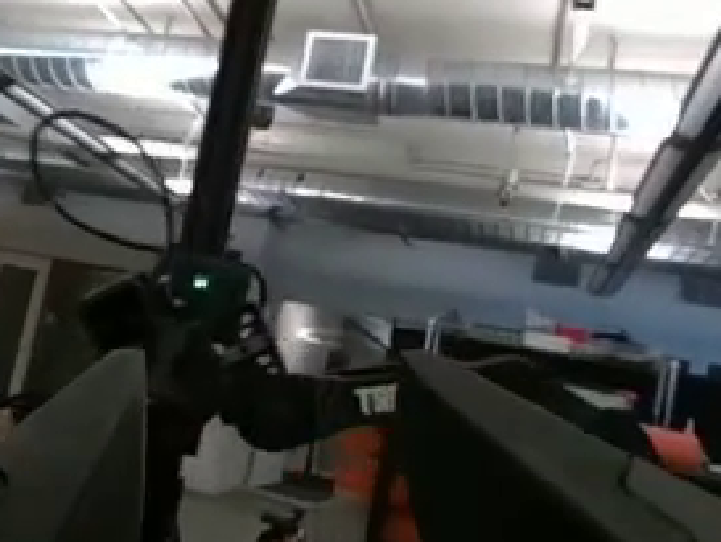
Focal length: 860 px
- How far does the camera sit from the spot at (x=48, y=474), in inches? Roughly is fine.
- 3 inches.
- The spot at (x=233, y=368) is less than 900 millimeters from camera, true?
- Yes.
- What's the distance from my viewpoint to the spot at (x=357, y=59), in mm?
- 3854 millimeters.
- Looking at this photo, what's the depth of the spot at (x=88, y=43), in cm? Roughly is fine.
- 409 centimeters.
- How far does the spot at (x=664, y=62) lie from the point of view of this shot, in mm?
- 3954 millimeters.
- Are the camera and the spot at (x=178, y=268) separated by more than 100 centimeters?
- No.
